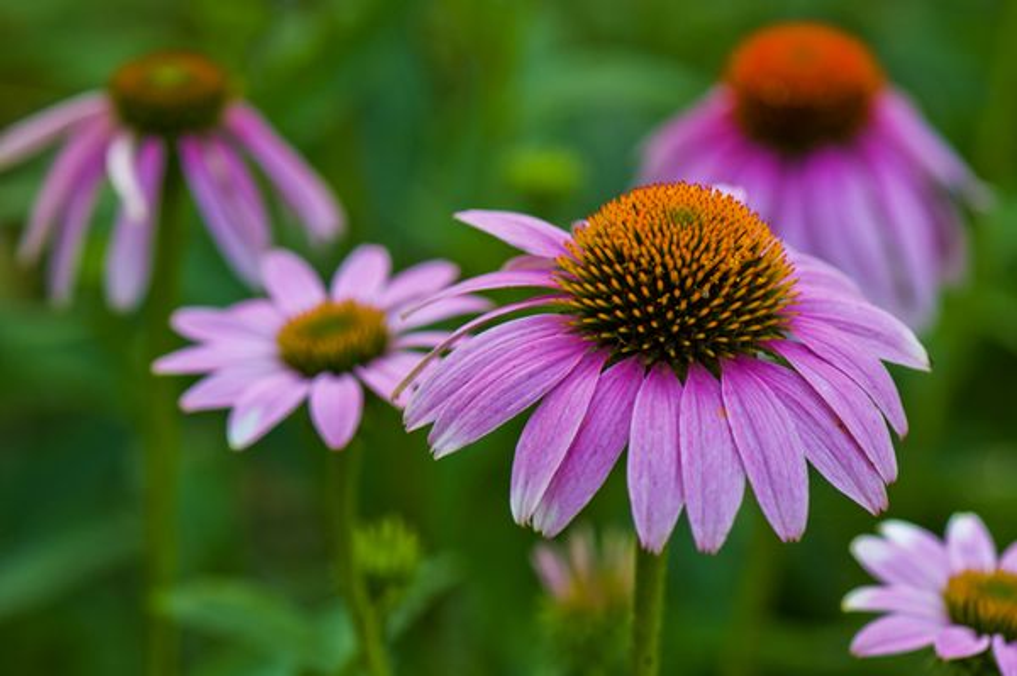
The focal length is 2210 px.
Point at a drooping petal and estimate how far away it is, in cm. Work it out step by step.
Pixel: (709, 461)
Endpoints: (697, 365), (716, 549)
Size in pixels = sqrt((716 - 697)^2 + (549 - 365)^2) = 185 px
True size ≈ 2.7 cm
Distance = focal length * true size / size in pixels = 2210 * 2.7 / 185 = 32.3 cm
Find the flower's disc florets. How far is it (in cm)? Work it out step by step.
Pixel: (677, 277)
Endpoints: (560, 265), (792, 285)
Size in pixels = sqrt((792 - 560)^2 + (285 - 265)^2) = 233 px
True size ≈ 3.7 cm
Distance = focal length * true size / size in pixels = 2210 * 3.7 / 233 = 35.1 cm
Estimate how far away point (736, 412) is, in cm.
32.4
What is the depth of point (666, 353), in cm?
34.1
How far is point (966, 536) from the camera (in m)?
0.378
